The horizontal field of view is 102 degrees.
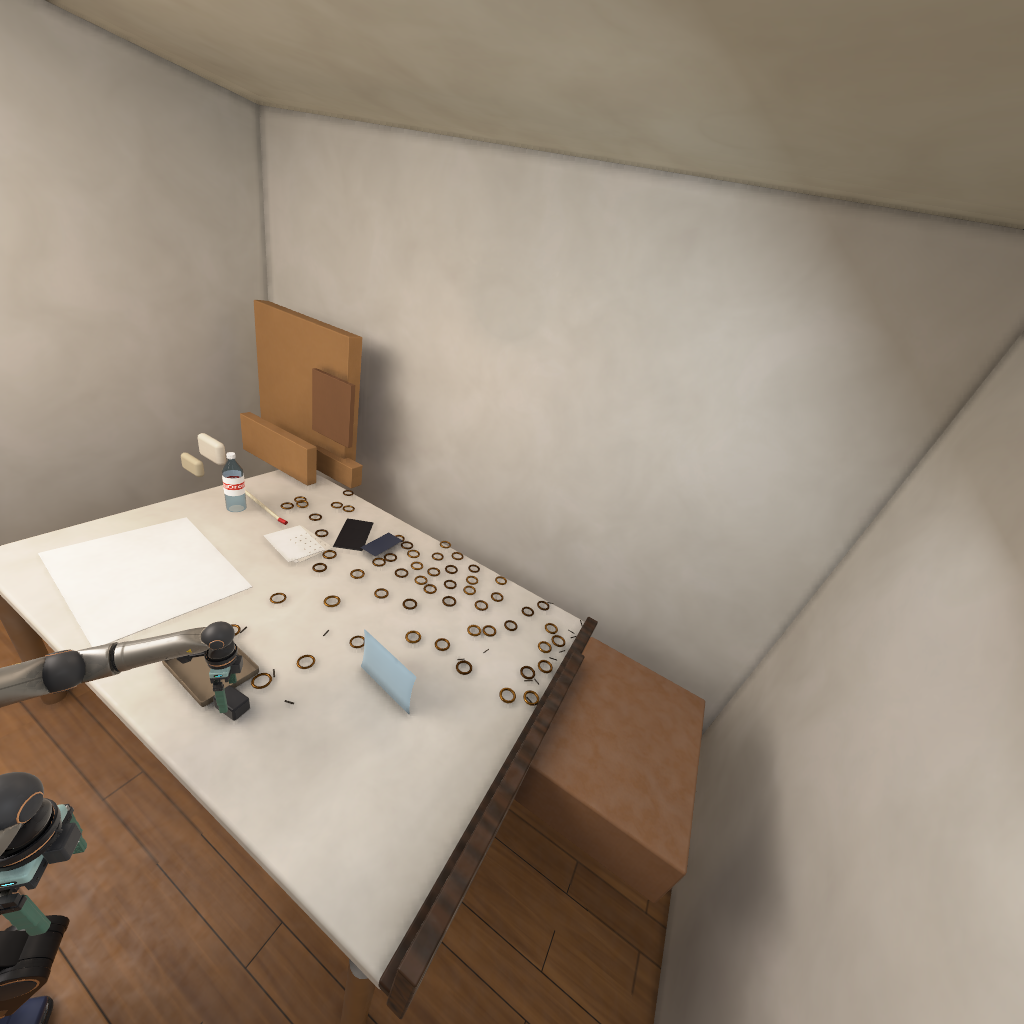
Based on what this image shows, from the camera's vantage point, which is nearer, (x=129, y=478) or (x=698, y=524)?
(x=698, y=524)

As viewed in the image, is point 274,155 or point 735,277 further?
point 274,155

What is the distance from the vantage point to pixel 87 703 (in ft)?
5.711

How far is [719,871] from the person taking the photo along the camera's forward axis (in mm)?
1393

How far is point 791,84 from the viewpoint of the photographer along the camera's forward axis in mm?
800

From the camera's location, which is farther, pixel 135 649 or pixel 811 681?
pixel 811 681

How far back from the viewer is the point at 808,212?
132.0 centimetres

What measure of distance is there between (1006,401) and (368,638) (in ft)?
6.361

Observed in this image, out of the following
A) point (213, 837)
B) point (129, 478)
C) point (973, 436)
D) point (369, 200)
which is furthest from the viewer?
point (129, 478)

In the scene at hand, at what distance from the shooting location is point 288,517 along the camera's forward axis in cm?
194.6

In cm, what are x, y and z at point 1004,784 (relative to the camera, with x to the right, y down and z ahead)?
(82.3, 45.5, 68.4)

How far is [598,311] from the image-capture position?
171.1 centimetres

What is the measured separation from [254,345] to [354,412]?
1.030m

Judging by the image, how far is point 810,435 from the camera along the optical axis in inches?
59.70

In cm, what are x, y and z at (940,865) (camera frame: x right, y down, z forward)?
(75.4, 62.2, 72.1)

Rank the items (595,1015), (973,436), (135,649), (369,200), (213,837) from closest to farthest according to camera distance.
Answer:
(135,649)
(973,436)
(595,1015)
(213,837)
(369,200)

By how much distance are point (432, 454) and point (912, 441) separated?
6.827 feet

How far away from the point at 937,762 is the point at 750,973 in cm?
74.2

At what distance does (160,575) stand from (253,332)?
1799 mm

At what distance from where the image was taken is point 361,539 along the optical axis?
6.311 ft

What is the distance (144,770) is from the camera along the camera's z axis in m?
1.592

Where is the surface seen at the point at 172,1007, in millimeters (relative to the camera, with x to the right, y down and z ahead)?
(-953, 1391, 1150)

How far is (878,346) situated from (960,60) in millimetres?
895
